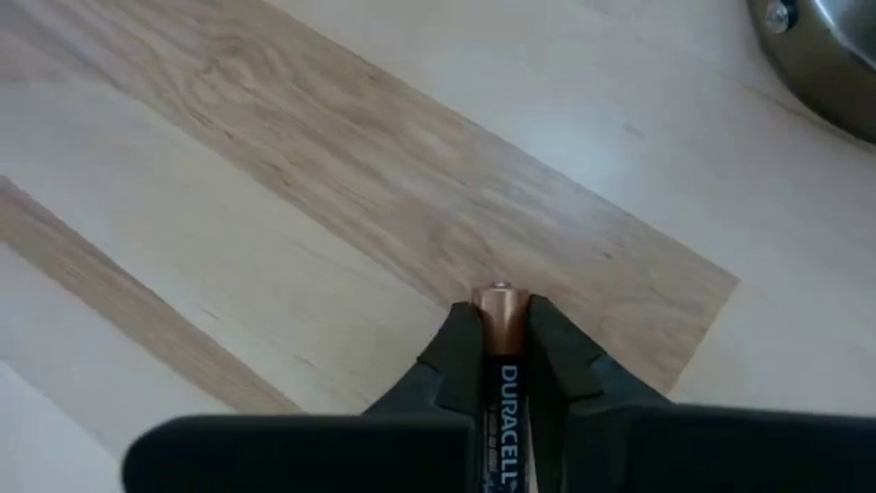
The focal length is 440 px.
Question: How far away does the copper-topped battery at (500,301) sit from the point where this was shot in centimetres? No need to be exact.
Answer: 9 cm.

